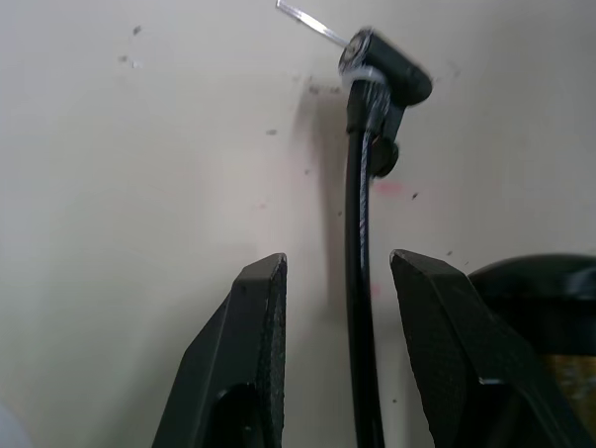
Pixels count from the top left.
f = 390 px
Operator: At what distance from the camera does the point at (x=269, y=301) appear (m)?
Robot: 0.073 meters
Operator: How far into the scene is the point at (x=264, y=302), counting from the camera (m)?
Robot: 0.072 meters
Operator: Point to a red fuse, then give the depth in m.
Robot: There isn't a red fuse in this view.
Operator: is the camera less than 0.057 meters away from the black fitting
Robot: no
